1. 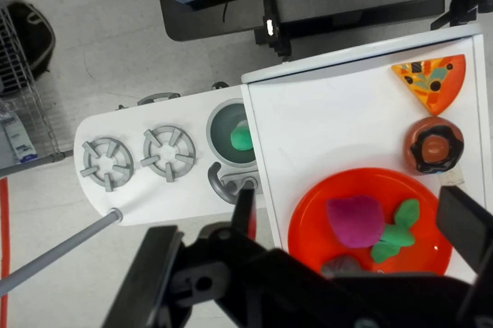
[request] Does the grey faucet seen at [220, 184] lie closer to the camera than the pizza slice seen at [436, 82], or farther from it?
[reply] farther
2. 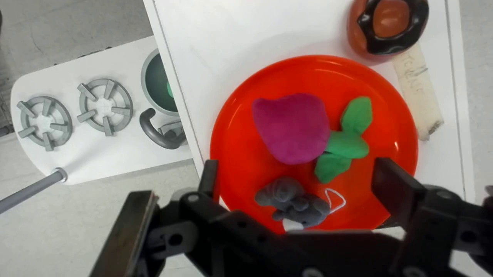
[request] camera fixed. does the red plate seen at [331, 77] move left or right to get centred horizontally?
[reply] left
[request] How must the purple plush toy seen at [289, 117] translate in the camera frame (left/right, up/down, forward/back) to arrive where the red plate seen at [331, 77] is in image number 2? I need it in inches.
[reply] right: 1.6in / up: 1.5in / forward: 1.0in
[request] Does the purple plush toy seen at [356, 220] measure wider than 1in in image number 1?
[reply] yes
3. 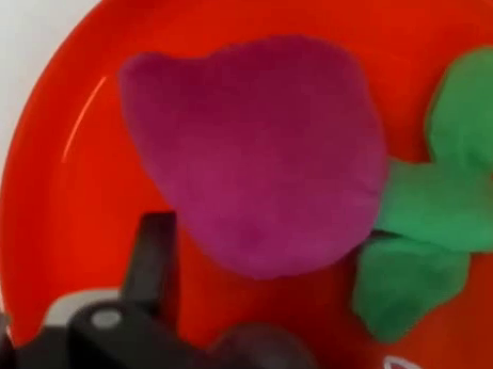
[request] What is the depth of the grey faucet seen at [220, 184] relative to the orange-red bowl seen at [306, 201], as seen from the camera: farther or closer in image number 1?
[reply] farther
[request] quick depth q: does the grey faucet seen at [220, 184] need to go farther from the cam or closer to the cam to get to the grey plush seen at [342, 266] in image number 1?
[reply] closer
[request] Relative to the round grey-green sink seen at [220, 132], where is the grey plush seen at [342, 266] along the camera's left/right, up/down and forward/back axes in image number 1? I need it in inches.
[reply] right: 8.7in / down: 7.5in / back: 16.2in
